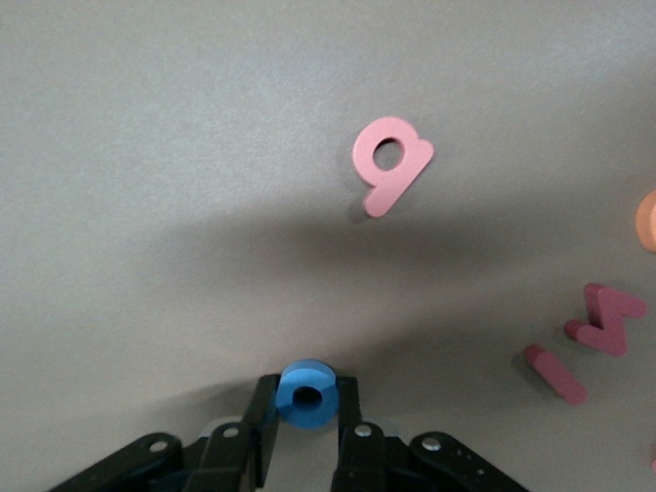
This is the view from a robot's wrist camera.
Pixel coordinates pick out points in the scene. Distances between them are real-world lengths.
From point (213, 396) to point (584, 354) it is 153 mm.
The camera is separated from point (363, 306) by 155 mm.
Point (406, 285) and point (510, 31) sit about 101 mm from each other.
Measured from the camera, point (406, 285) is 155 mm away.
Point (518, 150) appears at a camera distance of 150 mm.
